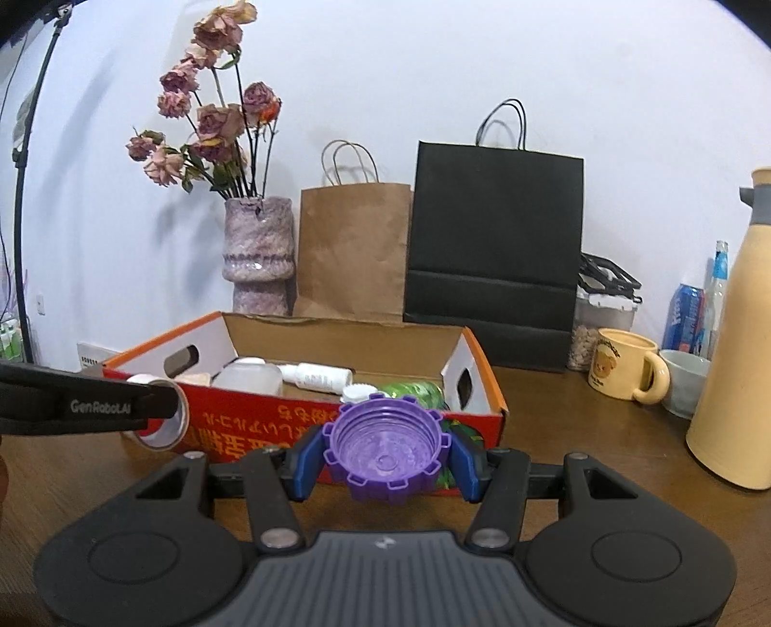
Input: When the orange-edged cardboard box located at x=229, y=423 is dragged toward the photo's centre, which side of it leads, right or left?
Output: Right
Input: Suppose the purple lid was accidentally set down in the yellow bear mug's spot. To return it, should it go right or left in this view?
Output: Left
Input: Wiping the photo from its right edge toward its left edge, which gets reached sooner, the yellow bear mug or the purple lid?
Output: The yellow bear mug
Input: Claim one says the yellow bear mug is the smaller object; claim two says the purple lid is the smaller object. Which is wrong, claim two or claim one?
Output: Claim one
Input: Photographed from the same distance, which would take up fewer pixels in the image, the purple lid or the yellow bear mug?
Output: The purple lid
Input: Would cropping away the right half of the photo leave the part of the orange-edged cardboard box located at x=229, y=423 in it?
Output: Yes
